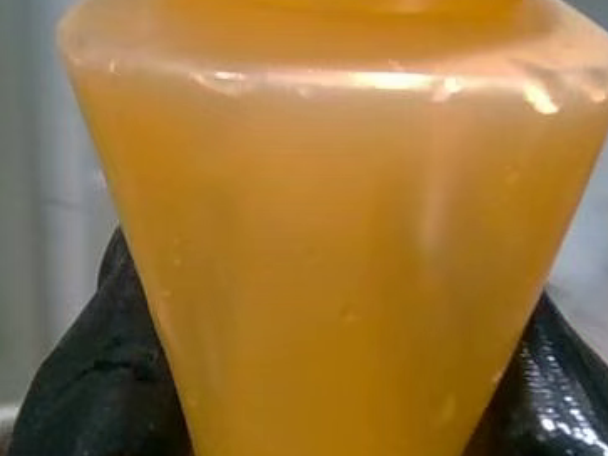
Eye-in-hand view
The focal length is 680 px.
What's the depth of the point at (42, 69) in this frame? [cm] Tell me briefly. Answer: The point at (42, 69) has a depth from the camera of 48.3cm.
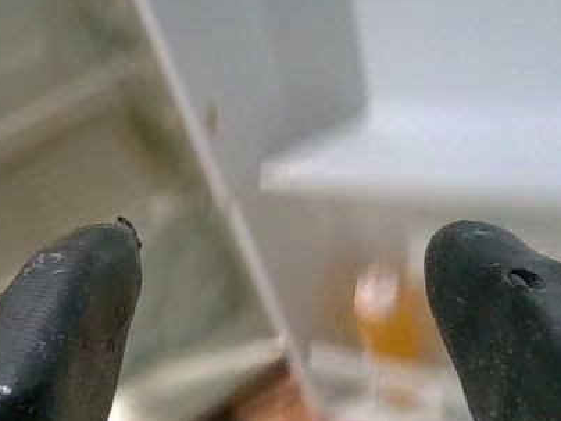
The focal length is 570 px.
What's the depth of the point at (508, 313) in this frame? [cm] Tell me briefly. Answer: The point at (508, 313) has a depth from the camera of 7.7cm.
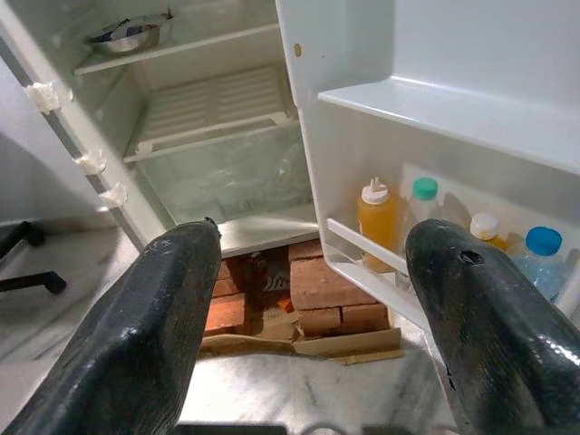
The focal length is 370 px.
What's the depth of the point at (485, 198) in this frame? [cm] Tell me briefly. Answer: The point at (485, 198) has a depth from the camera of 42.3cm.
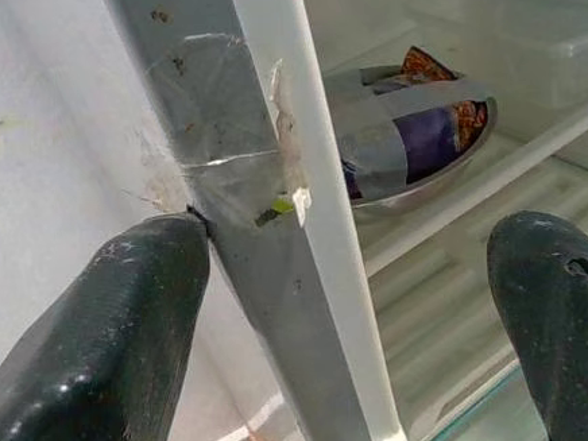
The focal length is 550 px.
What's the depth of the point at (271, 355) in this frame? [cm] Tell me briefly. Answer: The point at (271, 355) has a depth from the camera of 12.6cm.
